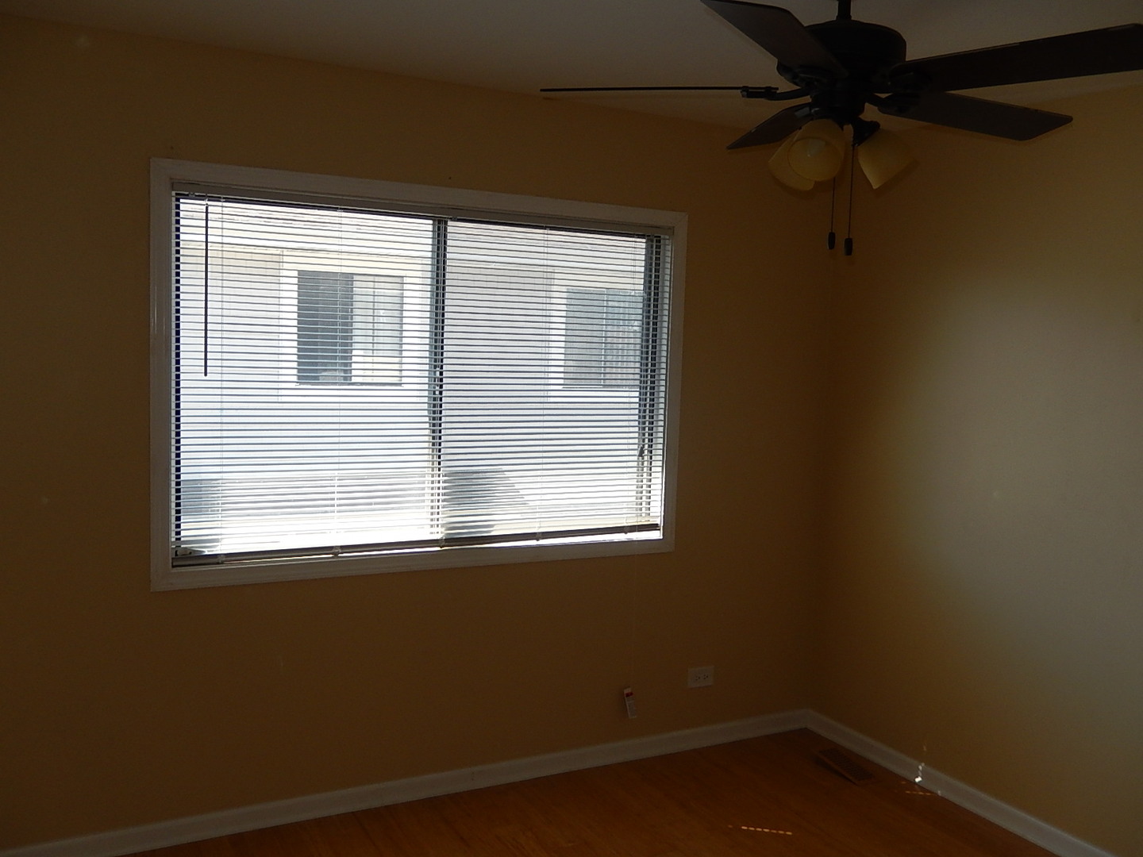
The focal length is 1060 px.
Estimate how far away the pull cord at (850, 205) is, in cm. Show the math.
Edge pixels: (851, 142), (848, 256)
Real size: about 21.0 cm
Apparent size = sqrt((851 - 848)^2 + (256 - 142)^2) = 114 px
Distance from the camera = focal length * real size / apparent size = 1060 * 21.0 / 114 = 195.3 cm
